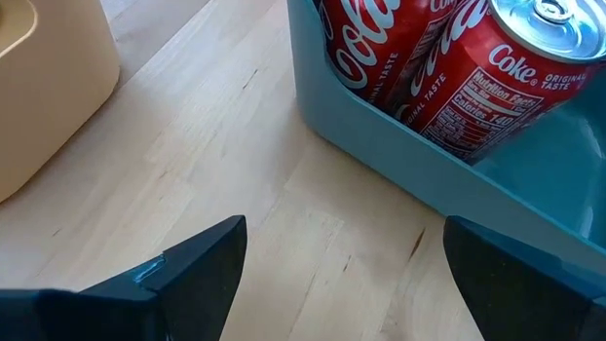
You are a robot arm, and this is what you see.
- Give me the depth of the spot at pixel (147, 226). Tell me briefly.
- Estimated at 19.4 cm.
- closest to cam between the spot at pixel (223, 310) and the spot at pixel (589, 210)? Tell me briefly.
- The spot at pixel (223, 310).
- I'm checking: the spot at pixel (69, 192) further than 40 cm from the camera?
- no
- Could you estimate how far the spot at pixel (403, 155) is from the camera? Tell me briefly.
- Estimated at 17.2 cm.
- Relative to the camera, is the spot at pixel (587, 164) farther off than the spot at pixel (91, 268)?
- yes
